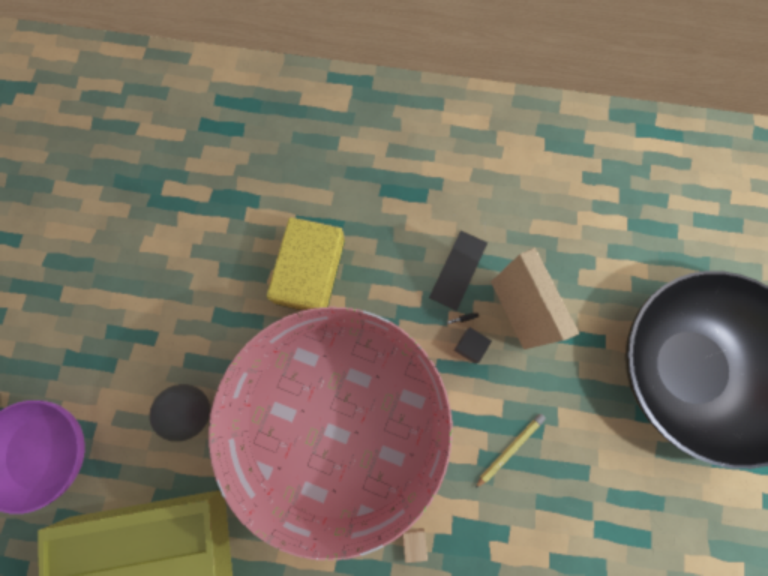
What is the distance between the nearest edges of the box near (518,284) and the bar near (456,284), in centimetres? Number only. 2.1
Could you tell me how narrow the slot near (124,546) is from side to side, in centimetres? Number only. 3.4
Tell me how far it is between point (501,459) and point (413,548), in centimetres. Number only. 12.4
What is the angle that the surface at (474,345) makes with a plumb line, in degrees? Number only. 90
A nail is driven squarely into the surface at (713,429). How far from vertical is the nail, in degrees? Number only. 34
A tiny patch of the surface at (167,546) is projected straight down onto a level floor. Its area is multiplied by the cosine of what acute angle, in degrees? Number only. 0
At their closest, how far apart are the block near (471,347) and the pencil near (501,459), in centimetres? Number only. 8.4
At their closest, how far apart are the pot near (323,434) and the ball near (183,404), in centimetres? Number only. 2.9
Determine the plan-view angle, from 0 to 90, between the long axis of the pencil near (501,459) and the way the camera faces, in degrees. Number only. 47
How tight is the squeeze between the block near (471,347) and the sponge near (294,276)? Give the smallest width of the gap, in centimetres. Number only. 14.7
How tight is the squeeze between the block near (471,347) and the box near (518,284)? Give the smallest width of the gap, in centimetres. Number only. 3.4
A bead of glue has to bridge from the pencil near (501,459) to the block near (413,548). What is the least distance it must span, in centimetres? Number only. 6.7
